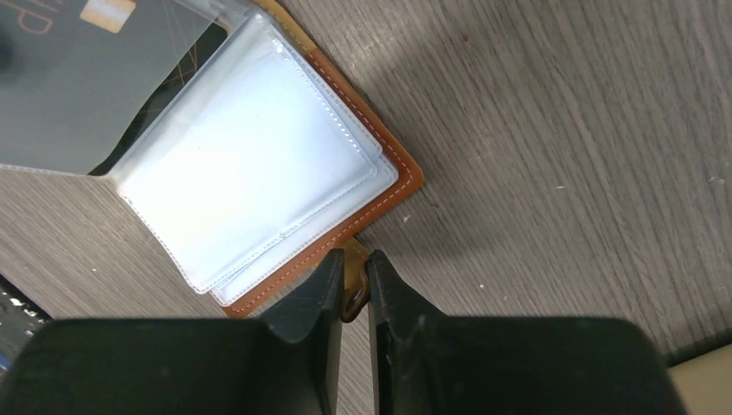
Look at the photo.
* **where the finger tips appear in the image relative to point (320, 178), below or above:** Below
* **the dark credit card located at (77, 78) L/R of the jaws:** Left
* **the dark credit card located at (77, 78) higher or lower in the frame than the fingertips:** Higher
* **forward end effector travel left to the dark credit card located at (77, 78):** 0.5 inches
